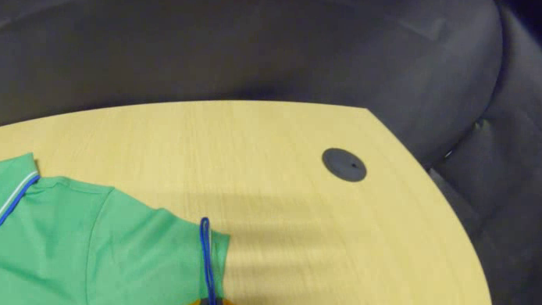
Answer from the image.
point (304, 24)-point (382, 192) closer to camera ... point (382, 192)
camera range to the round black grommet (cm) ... 28
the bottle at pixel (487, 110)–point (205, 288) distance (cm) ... bottle not found
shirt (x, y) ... (21, 281)
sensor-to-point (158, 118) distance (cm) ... 29
